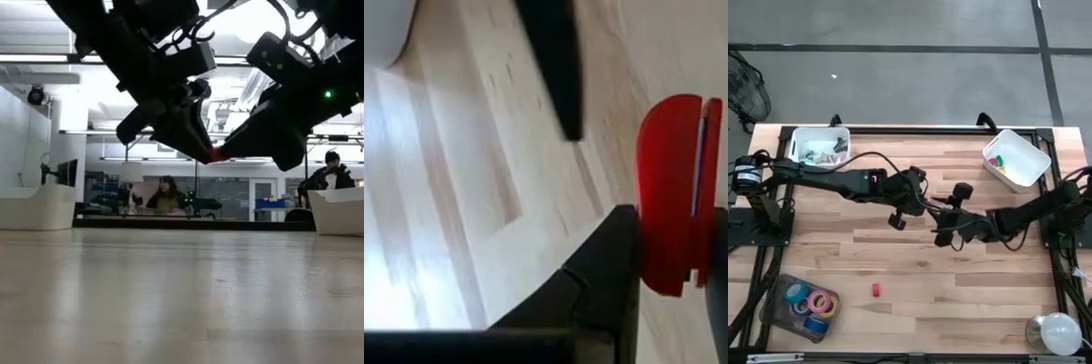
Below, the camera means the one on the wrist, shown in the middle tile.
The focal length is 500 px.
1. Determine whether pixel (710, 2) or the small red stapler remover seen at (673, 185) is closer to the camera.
small red stapler remover seen at (673, 185)
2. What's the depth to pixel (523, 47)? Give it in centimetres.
28.6
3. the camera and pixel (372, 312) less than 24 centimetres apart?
No.
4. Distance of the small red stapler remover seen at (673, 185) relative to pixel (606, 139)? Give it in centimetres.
15.2
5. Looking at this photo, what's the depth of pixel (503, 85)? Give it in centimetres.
29.3
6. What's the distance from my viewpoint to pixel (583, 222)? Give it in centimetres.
24.7
